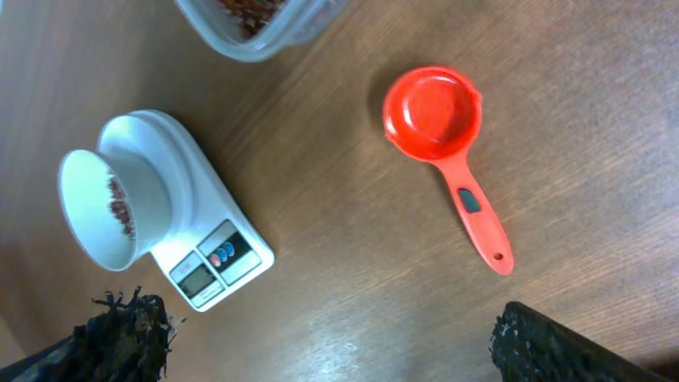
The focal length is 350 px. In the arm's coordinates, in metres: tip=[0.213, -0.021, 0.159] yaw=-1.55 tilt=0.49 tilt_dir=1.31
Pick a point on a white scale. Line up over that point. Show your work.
White scale: at (213, 254)
Where the gripper would land: (449, 176)
Offset right in the image ≈ -0.228 m
Offset up in the image ≈ -0.110 m
Image right, in the arm's axes = (cos(yaw), sin(yaw)) = (cos(-1.55), sin(-1.55)) = (0.021, -1.000)
Image up, in the arm's axes = (-sin(yaw), cos(yaw)) = (1.000, 0.021)
Move = offset right × image right + offset up × image up = -0.228 × (0.021, -1.000) + (-0.110) × (1.000, 0.021) = (-0.115, 0.226) m
Goal = tip + move = (0.213, -0.021) + (-0.115, 0.226) = (0.098, 0.205) m
Length of the move = √((-0.115)² + 0.226²) = 0.254 m
Already lined up (within 0.02 m)? 0.254 ≥ 0.02, so no
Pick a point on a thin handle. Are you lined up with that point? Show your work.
Thin handle: at (484, 229)
Where the gripper would land: (449, 176)
Offset right in the image ≈ 0.027 m
Offset up in the image ≈ -0.036 m
Image right, in the arm's axes = (cos(yaw), sin(yaw)) = (cos(-1.55), sin(-1.55)) = (0.021, -1.000)
Image up, in the arm's axes = (-sin(yaw), cos(yaw)) = (1.000, 0.021)
Move = offset right × image right + offset up × image up = 0.027 × (0.021, -1.000) + (-0.036) × (1.000, 0.021) = (-0.035, -0.028) m
Goal = tip + move = (0.213, -0.021) + (-0.035, -0.028) = (0.178, -0.049) m
Length of the move = √((-0.035)² + (-0.028)²) = 0.045 m
Lined up (within 0.02 m)? 0.045 ≥ 0.02, so no
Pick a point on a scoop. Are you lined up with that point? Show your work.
Scoop: at (432, 104)
Where the gripper would land: (449, 176)
Offset right in the image ≈ -0.017 m
Offset up in the image ≈ 0.048 m
Image right, in the arm's axes = (cos(yaw), sin(yaw)) = (cos(-1.55), sin(-1.55)) = (0.021, -1.000)
Image up, in the arm's axes = (-sin(yaw), cos(yaw)) = (1.000, 0.021)
Move = offset right × image right + offset up × image up = -0.017 × (0.021, -1.000) + 0.048 × (1.000, 0.021) = (0.048, 0.018) m
Goal = tip + move = (0.213, -0.021) + (0.048, 0.018) = (0.261, -0.003) m
Length of the move = √(0.048² + 0.018²) = 0.051 m
Lined up (within 0.02 m)? 0.051 ≥ 0.02, so no
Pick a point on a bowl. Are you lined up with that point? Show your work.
Bowl: at (114, 242)
Where the gripper would land: (449, 176)
Offset right in the image ≈ -0.329 m
Offset up in the image ≈ -0.101 m
Image right, in the arm's axes = (cos(yaw), sin(yaw)) = (cos(-1.55), sin(-1.55)) = (0.021, -1.000)
Image up, in the arm's axes = (-sin(yaw), cos(yaw)) = (1.000, 0.021)
Move = offset right × image right + offset up × image up = -0.329 × (0.021, -1.000) + (-0.101) × (1.000, 0.021) = (-0.108, 0.327) m
Goal = tip + move = (0.213, -0.021) + (-0.108, 0.327) = (0.105, 0.306) m
Length of the move = √((-0.108)² + 0.327²) = 0.344 m
Lined up (within 0.02 m)? 0.344 ≥ 0.02, so no
